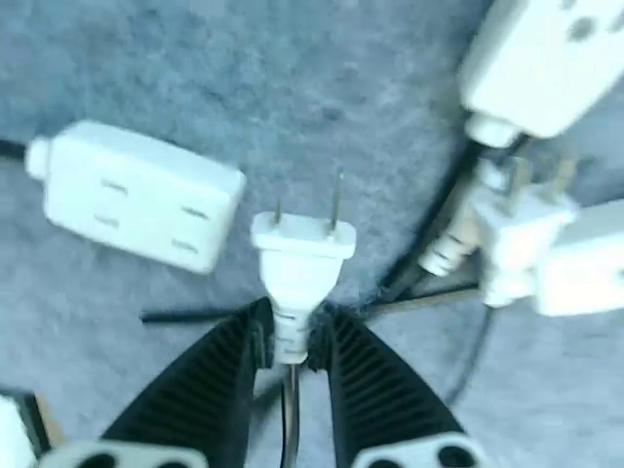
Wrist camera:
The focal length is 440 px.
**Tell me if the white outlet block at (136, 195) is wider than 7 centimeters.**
no

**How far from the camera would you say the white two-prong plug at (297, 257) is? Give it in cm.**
11.0 centimeters

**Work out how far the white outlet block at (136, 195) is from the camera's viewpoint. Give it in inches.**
4.5 inches

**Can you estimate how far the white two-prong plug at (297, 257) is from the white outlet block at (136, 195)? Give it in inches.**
1.8 inches

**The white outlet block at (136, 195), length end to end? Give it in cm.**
5.9 centimeters

